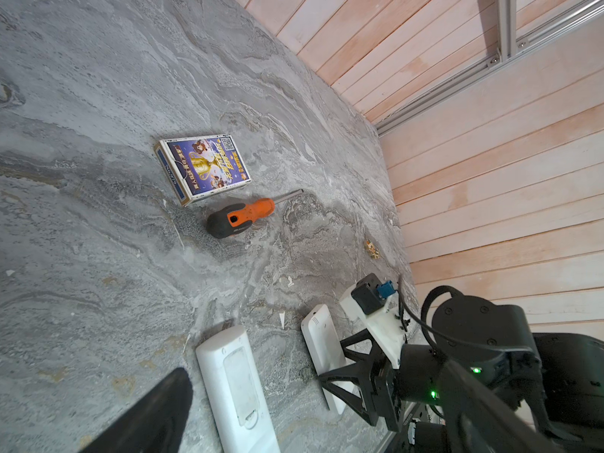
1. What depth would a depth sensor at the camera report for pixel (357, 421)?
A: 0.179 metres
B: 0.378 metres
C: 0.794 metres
B
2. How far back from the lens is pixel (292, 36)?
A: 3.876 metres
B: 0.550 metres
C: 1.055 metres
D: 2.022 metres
B
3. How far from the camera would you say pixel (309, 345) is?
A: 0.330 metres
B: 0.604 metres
A
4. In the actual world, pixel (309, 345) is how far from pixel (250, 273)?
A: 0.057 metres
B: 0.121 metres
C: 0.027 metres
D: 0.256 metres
B
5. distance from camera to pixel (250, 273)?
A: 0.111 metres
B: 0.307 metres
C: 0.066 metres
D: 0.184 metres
B
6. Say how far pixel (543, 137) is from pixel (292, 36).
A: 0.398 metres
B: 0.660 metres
B
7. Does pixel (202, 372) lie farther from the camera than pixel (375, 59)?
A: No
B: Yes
A
